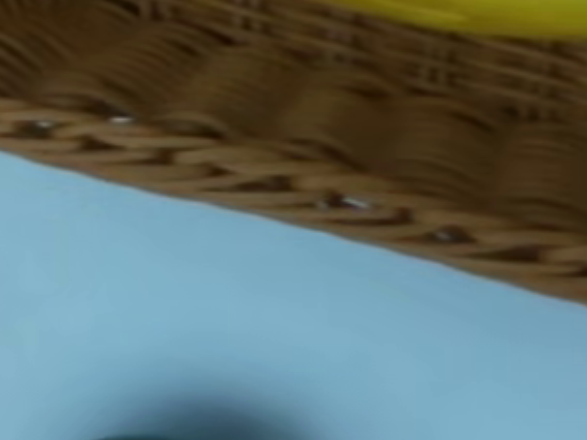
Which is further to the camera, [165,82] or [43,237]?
[43,237]

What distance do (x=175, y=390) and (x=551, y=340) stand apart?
10.4cm

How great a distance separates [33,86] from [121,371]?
0.365 ft

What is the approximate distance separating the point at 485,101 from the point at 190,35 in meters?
0.073

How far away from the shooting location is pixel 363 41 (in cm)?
28.9

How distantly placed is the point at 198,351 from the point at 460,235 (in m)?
0.126

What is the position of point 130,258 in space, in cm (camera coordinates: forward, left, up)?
(32.7, 4.6, -1.1)

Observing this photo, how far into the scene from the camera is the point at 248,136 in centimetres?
23.4

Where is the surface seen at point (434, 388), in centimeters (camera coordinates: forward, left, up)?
(31.4, -3.8, -4.6)

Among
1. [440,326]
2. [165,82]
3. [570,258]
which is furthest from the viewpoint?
[440,326]

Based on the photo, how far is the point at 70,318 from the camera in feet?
1.083

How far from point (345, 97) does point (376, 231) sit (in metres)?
0.055

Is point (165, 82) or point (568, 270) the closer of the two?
point (568, 270)

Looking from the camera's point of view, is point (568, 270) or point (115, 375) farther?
point (115, 375)

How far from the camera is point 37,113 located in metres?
0.232

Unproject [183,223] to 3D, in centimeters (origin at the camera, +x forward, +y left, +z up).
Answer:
(32.4, 3.1, -0.1)

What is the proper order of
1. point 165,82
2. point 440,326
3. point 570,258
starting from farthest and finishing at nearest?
point 440,326 → point 165,82 → point 570,258

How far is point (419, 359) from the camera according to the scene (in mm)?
314

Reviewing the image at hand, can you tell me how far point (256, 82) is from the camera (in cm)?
26.7

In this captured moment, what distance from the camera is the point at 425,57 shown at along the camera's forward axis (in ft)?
0.937

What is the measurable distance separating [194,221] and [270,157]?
10.2 cm

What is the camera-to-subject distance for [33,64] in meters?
0.253

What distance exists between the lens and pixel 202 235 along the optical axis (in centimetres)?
32.3
